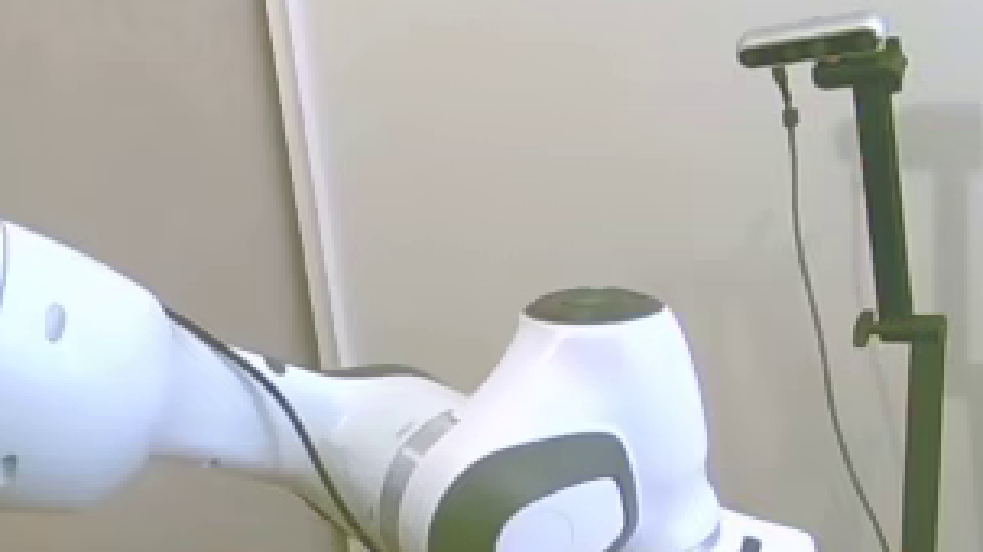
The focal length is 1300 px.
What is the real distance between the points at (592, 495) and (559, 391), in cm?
5.1
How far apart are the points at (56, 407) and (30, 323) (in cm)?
3.2
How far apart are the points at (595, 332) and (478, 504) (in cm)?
10.1
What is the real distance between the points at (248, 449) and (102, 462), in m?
0.16
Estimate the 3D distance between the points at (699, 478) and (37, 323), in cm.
34.3
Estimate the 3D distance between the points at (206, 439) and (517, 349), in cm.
15.7
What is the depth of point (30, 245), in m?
0.47
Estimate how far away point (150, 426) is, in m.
0.50
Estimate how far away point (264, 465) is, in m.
0.66
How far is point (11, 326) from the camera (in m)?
0.46
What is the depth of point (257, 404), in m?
0.64
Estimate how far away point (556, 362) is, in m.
0.61
